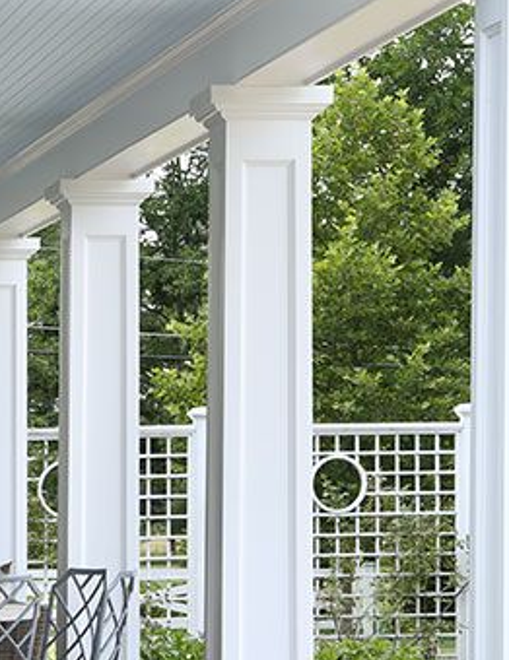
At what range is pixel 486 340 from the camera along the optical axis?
20.7 feet

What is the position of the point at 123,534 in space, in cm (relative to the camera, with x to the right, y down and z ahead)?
(-66, 102, 1137)

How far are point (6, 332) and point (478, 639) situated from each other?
776 centimetres

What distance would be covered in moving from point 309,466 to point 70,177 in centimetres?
291

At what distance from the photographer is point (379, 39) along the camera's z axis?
816 cm

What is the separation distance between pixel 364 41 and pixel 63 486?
13.0ft

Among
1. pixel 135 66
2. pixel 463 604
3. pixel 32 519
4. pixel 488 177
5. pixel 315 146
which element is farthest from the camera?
pixel 315 146

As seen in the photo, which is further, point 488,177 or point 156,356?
point 156,356

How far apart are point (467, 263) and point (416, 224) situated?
115 centimetres

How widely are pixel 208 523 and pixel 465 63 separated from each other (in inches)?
876

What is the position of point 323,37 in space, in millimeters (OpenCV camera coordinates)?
(239, -1013, 8013)

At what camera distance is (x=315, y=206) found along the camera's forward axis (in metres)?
27.3

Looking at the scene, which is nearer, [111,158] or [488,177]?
[488,177]

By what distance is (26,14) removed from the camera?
888 cm

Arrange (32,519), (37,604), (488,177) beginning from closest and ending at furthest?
(488,177), (37,604), (32,519)

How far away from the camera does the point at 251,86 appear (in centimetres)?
887

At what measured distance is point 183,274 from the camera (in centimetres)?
3055

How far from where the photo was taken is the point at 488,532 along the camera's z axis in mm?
6242

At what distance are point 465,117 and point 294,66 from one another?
846 inches

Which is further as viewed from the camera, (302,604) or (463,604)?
(463,604)

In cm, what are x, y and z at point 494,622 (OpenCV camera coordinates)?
(65, 80, 619)

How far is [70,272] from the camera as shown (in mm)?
11350

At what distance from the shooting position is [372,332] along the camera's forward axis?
26767mm
